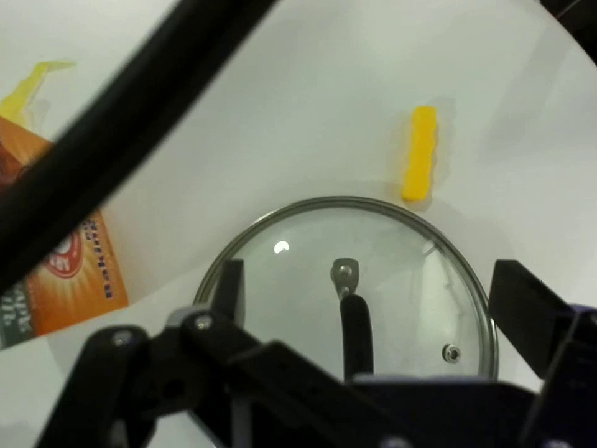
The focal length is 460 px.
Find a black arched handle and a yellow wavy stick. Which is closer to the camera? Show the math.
Black arched handle: pixel (356, 333), depth ≈ 19.7 cm
Yellow wavy stick: pixel (420, 156), depth ≈ 25.9 cm
Comparison: 19.7 < 25.9
Answer: black arched handle
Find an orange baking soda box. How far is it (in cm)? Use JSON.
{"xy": [78, 273], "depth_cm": 20.4}
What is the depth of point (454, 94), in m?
0.269
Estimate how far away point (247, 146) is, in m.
0.267
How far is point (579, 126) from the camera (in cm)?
26.8
